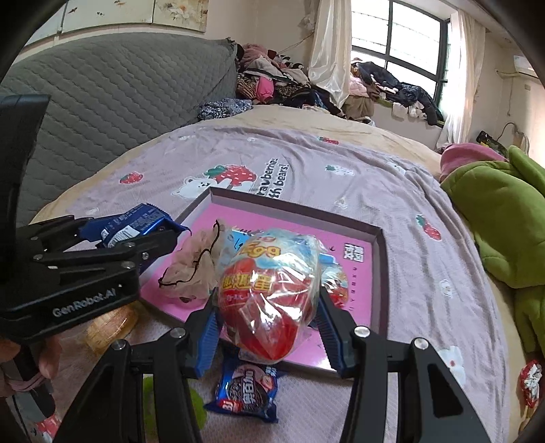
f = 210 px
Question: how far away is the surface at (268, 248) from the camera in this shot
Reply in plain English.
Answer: I'd say 9.5 centimeters.

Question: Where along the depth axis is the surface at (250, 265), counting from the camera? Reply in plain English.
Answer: About 8.8 centimeters.

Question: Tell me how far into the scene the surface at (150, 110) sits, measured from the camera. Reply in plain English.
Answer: I'd estimate 67.9 centimeters.

